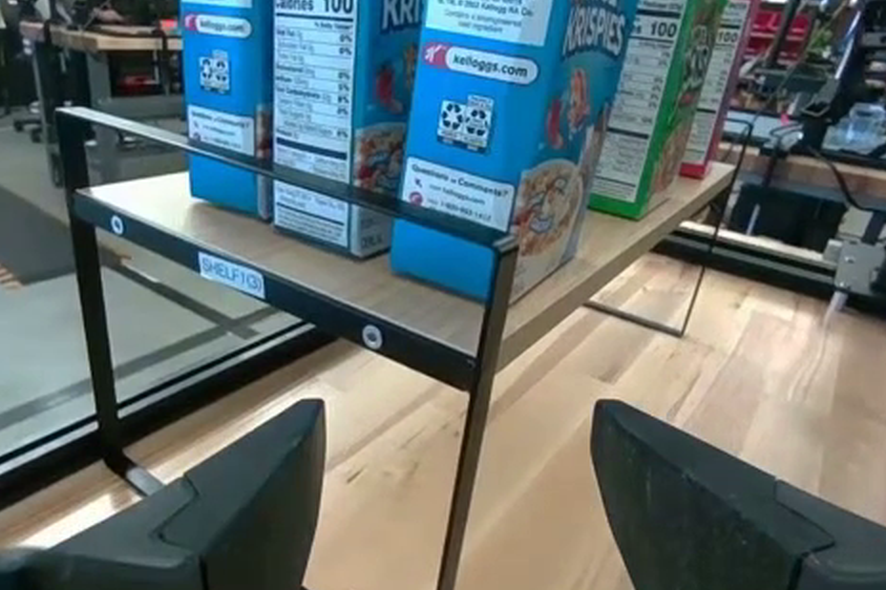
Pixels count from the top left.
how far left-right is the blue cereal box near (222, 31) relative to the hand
7.4 centimeters left, more or less.
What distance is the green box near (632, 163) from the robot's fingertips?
I'd put it at 21.9 centimeters.
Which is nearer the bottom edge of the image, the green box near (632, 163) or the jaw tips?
The jaw tips are nearer the bottom of the image than the green box near (632, 163).
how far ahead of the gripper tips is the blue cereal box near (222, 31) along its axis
About 13.0 centimeters.
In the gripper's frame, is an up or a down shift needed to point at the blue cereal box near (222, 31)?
It's up.
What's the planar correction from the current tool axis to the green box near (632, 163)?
Shift 9.2 centimeters right and 2.7 centimeters up.
